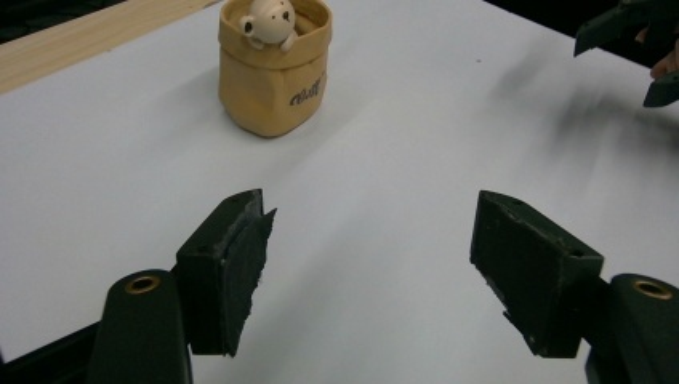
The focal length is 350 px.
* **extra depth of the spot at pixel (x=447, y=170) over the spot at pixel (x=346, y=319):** 78 mm
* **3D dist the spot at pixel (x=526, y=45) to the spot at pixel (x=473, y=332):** 357 mm
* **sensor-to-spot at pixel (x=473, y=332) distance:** 206 mm
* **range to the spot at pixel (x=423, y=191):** 261 mm
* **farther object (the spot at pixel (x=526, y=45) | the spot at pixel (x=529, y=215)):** The spot at pixel (x=526, y=45)
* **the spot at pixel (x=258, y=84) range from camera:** 231 mm
